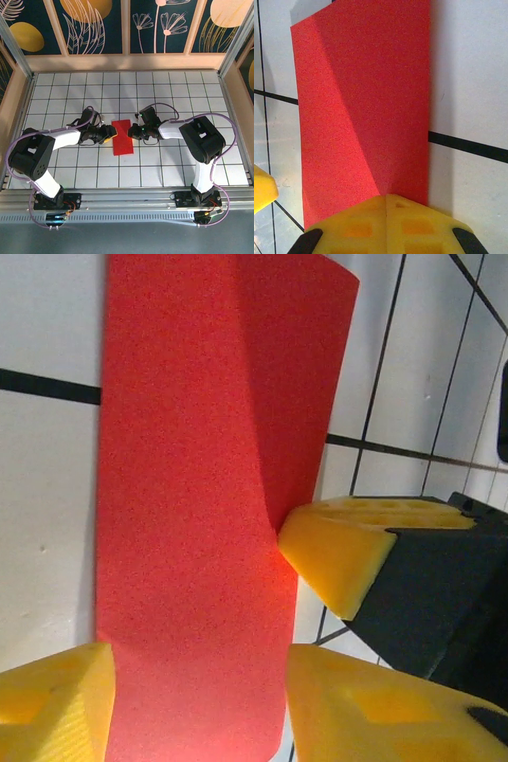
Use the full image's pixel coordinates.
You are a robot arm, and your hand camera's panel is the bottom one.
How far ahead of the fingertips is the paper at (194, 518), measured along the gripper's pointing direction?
roughly 1.7 inches

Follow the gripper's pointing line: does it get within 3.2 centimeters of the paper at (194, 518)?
yes

